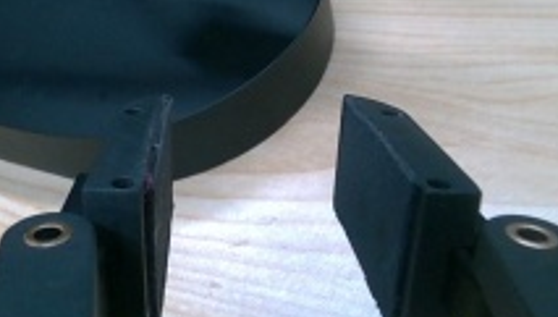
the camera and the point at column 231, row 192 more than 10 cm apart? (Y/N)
Y
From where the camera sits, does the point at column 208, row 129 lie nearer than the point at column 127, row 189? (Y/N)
N
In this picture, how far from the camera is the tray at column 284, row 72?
20.0 cm
